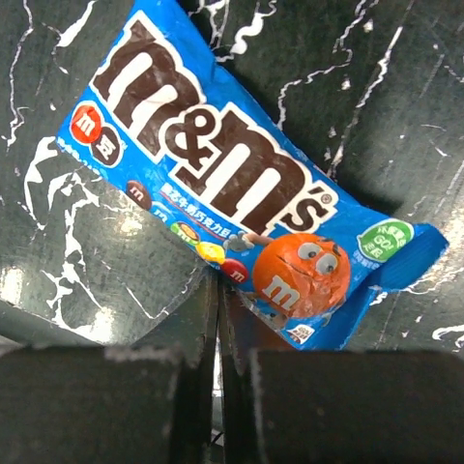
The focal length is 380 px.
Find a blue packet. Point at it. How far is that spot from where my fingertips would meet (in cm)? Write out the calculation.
Where the fingertips would meet: pixel (217, 285), depth ≈ 14.9 cm
Blue packet: pixel (163, 123), depth ≈ 11.6 cm
Ahead = object depth − fingertip depth = 11.6 − 14.9 = -3.3 cm
Right of the fingertips ≈ -1.6 cm
Down from the fingertips ≈ -5.4 cm
Total distance = √(ahead² + right² + down²) = √((-3.3)² + (-1.6)² + (-5.4)²) = 6.5 cm
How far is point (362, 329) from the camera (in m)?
0.15
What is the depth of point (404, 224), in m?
0.11
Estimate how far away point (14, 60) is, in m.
0.14
